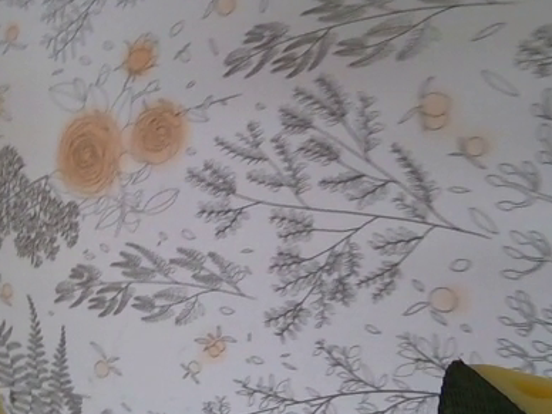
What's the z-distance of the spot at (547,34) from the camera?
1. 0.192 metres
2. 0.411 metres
1. 0.192 metres
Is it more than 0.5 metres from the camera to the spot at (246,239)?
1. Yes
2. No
2. No
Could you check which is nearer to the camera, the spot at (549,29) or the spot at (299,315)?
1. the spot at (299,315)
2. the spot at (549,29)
2. the spot at (549,29)
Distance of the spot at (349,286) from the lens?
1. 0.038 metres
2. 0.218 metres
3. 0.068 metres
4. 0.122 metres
2. 0.218 metres
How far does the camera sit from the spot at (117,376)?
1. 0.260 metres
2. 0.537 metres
1. 0.260 metres
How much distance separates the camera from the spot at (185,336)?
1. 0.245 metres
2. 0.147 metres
1. 0.245 metres
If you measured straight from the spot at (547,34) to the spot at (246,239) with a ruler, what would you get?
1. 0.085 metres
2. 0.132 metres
2. 0.132 metres
